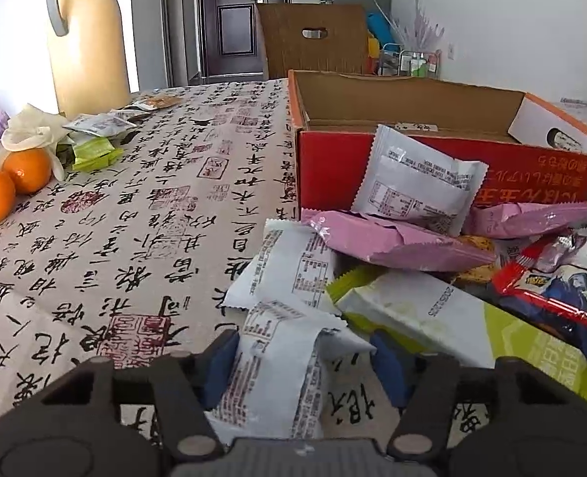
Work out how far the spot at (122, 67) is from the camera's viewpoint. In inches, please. about 20.9 in
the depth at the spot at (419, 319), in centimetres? about 15.8 cm
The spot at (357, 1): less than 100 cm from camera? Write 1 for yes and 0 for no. 0
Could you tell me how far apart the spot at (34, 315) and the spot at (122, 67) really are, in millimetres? about 504 mm
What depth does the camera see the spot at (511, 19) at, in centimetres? about 112.0 cm
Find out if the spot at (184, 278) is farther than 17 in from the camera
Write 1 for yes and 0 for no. 0
